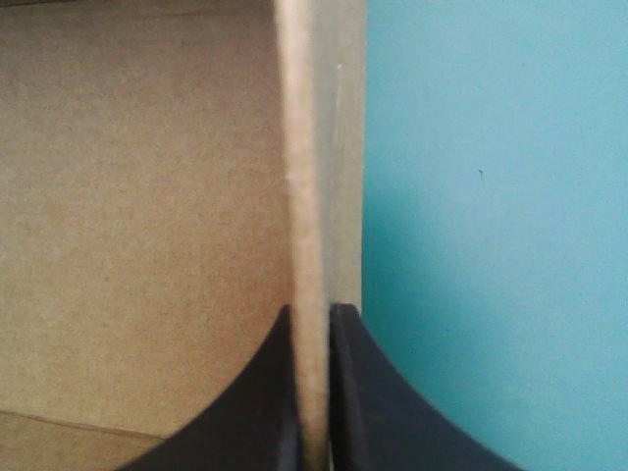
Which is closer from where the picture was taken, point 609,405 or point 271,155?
point 271,155

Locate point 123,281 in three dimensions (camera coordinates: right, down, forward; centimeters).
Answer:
(-7.0, 2.5, 18.0)

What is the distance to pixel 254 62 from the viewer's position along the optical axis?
16.0 cm

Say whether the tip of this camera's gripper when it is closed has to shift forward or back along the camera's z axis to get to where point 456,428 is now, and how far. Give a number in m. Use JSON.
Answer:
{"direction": "back", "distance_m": 0.051}

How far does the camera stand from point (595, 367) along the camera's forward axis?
0.286m

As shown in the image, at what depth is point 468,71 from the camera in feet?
1.090

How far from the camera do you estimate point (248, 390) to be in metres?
0.081

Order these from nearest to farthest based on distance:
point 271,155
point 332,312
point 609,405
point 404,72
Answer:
point 332,312 < point 271,155 < point 609,405 < point 404,72

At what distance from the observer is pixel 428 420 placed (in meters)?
0.073

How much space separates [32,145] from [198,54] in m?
0.071

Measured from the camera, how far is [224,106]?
0.541ft

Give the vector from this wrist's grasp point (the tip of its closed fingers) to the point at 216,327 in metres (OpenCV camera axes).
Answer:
(-0.037, 0.010, 0.055)

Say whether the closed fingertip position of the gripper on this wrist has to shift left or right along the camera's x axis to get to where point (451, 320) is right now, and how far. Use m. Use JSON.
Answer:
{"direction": "right", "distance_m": 0.087}

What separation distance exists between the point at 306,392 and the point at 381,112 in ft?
0.914

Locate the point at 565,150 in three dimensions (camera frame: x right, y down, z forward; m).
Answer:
(0.160, -0.039, 0.309)

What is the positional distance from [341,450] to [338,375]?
1.3 centimetres

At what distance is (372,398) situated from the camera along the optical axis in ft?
0.258

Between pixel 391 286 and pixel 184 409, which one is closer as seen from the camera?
pixel 184 409

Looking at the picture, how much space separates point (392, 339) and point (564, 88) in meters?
0.196

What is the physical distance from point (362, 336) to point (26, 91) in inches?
5.94

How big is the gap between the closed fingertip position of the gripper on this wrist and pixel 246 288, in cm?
5.8

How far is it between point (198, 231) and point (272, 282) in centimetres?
3.2

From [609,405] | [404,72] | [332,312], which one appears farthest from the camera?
[404,72]

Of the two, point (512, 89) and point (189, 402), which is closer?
point (189, 402)

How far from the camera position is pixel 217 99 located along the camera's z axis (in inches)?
6.49

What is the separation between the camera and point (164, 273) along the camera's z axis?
0.177 metres

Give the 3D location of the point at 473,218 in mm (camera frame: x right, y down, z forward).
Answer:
(105, 4, 317)
